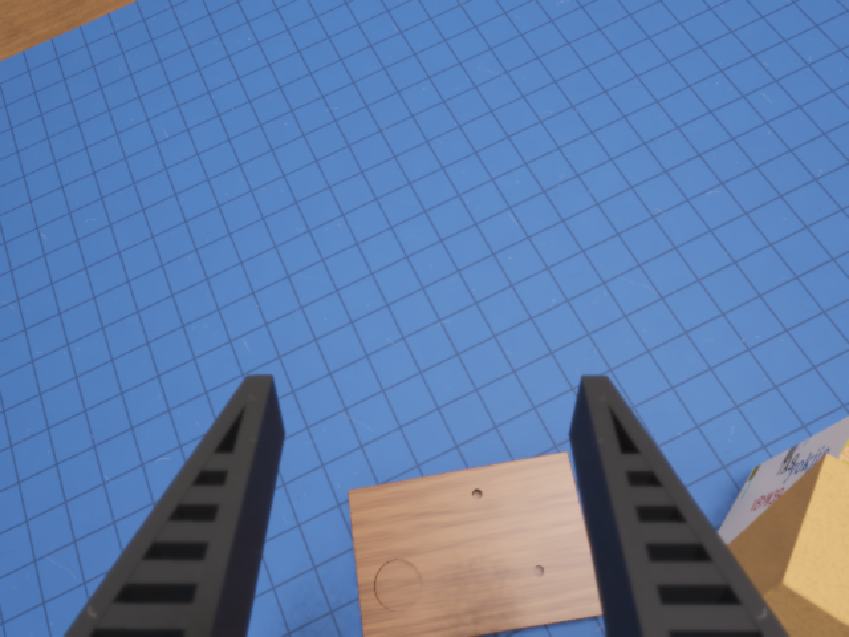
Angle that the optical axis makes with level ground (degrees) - 67 deg
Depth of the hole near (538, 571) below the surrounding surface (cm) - 0.5 centimetres
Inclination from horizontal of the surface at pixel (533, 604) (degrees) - 0 deg
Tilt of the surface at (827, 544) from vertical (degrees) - 65 deg
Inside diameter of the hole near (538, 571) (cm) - 0.5 centimetres
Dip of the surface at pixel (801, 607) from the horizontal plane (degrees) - 65 deg
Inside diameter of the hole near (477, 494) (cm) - 0.5 centimetres
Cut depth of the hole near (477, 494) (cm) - 0.8 centimetres
